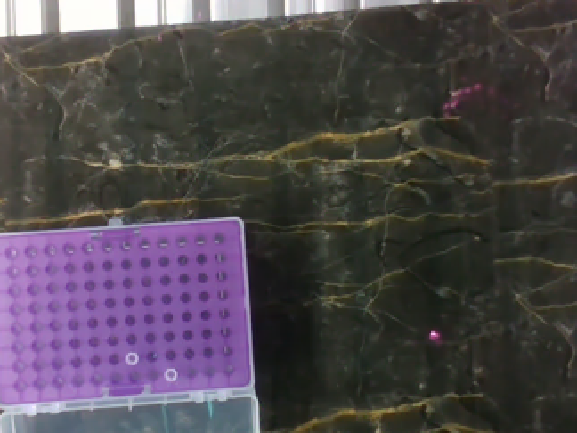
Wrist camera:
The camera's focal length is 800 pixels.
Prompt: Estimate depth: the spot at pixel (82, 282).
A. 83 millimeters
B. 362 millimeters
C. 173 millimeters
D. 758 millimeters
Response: B

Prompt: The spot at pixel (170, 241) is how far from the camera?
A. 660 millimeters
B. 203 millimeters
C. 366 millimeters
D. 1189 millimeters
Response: C

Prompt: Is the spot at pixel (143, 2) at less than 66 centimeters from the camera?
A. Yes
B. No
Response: A

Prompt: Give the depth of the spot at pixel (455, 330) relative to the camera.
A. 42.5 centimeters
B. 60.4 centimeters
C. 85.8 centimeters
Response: A

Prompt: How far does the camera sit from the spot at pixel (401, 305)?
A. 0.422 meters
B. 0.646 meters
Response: A

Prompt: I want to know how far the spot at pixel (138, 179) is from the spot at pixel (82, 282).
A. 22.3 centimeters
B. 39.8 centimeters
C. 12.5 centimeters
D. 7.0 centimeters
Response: D

